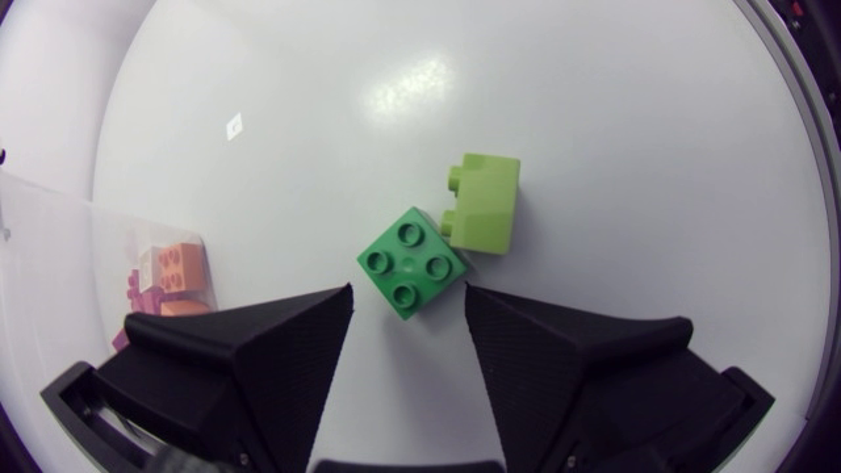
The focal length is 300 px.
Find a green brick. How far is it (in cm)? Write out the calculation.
Pixel: (410, 262)
Endpoints: (386, 232), (436, 294)
Apparent size = √((436 − 386)² + (294 − 232)²) = 80 px
Physical size ≈ 2.9 cm
Distance from the camera = focal length × physical size ÷ apparent size = 300 × 2.9 ÷ 80 = 10.9 cm
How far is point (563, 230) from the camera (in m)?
0.11
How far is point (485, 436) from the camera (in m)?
0.11
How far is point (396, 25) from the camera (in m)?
0.15
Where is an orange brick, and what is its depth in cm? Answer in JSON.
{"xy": [179, 256], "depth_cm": 14.4}
